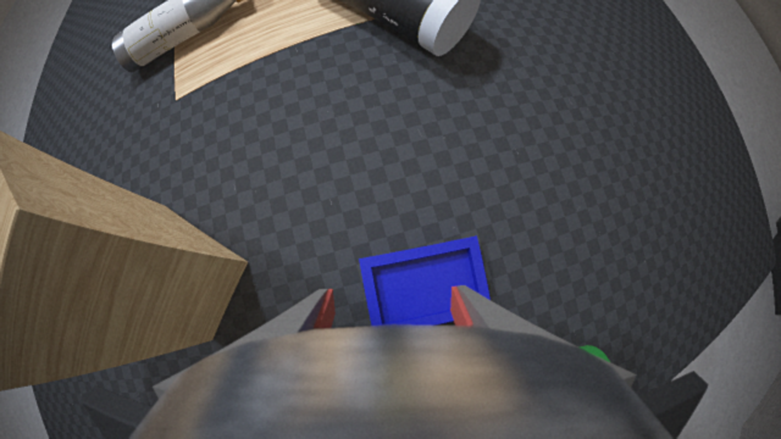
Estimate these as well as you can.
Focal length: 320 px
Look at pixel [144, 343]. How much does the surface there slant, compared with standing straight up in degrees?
0
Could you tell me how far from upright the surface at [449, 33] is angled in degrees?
0
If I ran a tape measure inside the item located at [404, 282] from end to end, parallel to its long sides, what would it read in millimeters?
67
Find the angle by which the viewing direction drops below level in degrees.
79
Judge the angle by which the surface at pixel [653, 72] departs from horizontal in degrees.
0
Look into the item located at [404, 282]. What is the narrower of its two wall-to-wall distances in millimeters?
39
